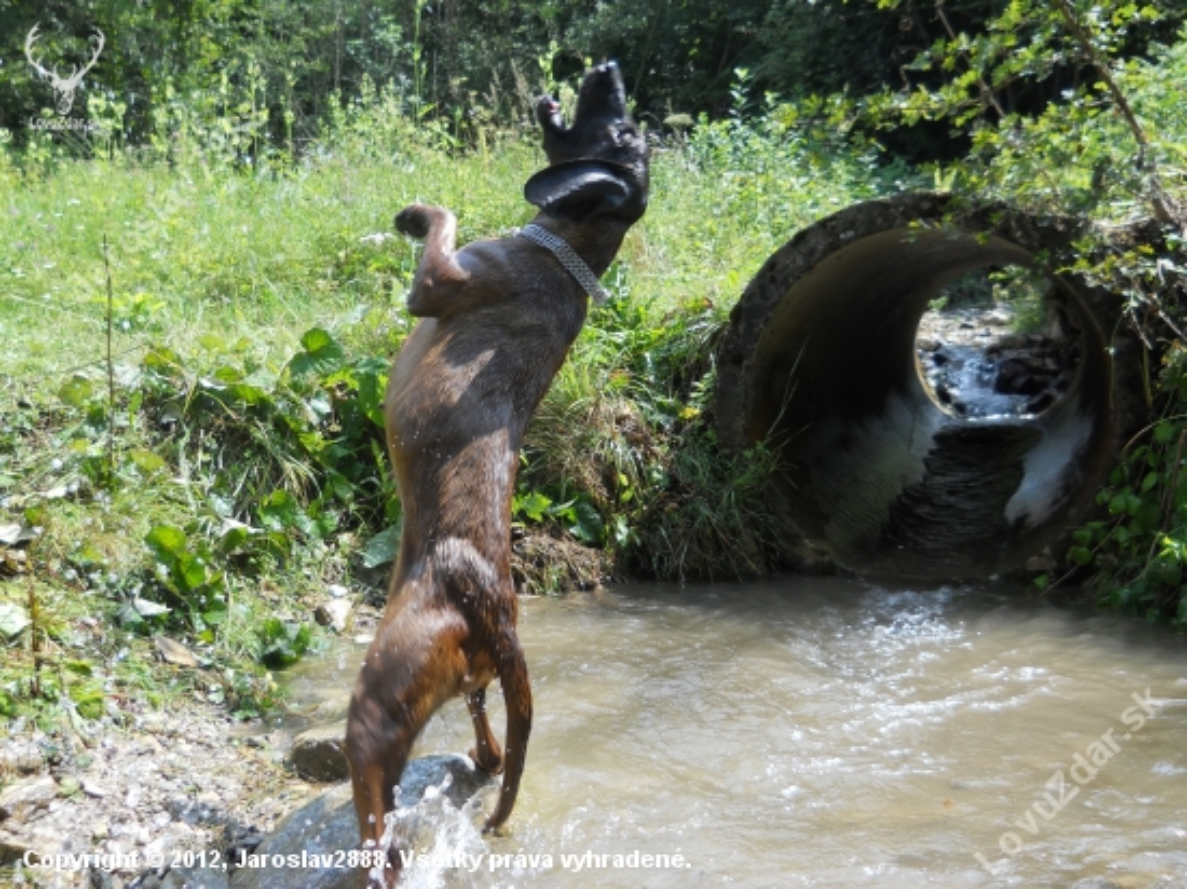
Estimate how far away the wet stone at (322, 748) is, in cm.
402.7
